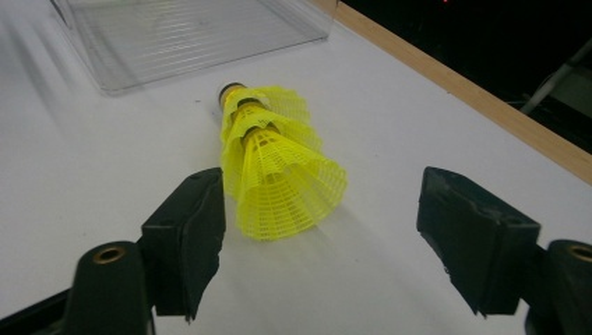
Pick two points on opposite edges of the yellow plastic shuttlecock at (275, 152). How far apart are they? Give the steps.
Physical span: about 10.2 cm
Edges: (253, 88), (302, 229)
Span in pixels = sqrt((302 - 253)^2 + (229 - 88)^2) = 149 px
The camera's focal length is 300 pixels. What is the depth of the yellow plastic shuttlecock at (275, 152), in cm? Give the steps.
Distance from the camera = focal length * physical span / span in pixels = 300 * 10.2 / 149 = 20.5 cm
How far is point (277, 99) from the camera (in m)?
0.201
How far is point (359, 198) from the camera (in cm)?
22.0
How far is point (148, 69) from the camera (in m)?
0.270
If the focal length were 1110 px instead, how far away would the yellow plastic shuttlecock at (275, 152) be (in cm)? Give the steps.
Distance from the camera = focal length * physical span / span in pixels = 1110 * 10.2 / 149 = 76.0 cm
